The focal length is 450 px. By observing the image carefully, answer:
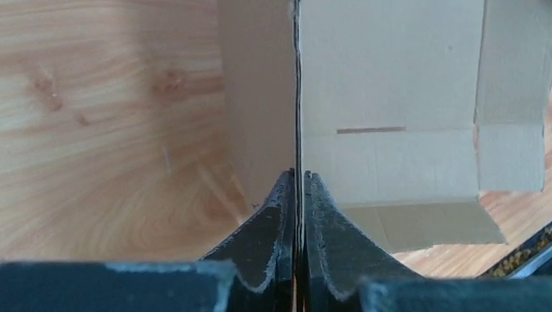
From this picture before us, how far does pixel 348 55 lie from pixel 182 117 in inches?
5.60

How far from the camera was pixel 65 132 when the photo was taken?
32.3 centimetres

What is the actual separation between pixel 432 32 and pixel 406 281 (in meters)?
0.342

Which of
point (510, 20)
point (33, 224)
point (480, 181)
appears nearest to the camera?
point (33, 224)

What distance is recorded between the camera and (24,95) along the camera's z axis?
0.317 metres

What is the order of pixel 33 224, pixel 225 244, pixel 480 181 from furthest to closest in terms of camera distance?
pixel 480 181 → pixel 33 224 → pixel 225 244

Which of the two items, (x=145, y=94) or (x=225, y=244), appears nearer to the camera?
(x=225, y=244)

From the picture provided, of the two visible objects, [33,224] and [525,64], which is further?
[525,64]

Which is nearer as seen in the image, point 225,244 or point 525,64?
point 225,244

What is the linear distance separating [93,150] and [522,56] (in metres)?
0.336

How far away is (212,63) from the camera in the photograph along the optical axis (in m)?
0.388

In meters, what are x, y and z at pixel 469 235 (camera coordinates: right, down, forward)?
(0.146, 0.060, 0.331)

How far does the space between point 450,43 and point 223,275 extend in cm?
35.1

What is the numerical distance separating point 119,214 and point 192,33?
0.539ft

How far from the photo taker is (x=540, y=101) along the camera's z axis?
13.74 inches

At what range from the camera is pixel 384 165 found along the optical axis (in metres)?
0.366

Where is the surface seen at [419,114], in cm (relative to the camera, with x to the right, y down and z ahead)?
(11.7, -3.4, 35.8)

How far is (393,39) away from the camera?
34.0 cm

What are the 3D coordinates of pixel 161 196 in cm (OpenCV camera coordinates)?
(-8.5, 3.0, 34.2)

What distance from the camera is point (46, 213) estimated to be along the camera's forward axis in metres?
0.305

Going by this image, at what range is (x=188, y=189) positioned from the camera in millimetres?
352

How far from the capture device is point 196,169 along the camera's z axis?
14.13 inches

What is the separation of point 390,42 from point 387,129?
2.77 inches
